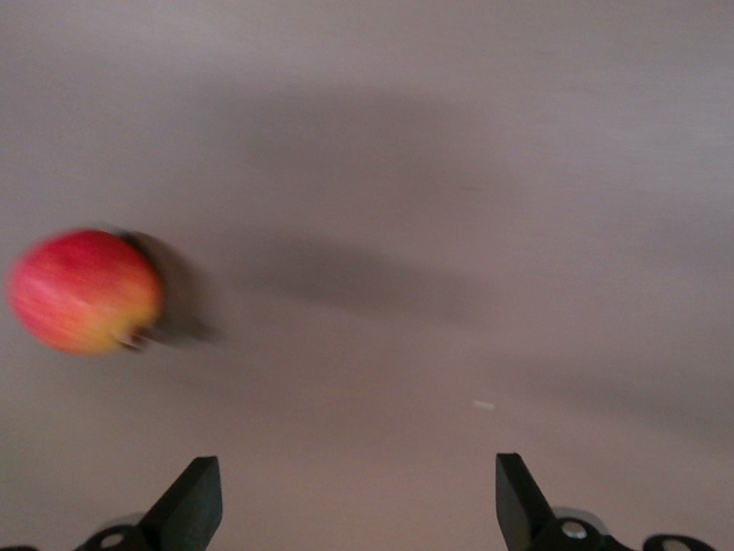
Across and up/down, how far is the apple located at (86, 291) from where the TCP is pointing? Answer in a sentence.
The horizontal and vertical correction to target the apple located at (86, 291) is 0.163 m to the left and 0.048 m up.

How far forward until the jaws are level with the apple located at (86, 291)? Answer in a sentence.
The remaining forward travel before the fingers are even with the apple located at (86, 291) is 0.111 m.

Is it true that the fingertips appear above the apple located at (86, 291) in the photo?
No.

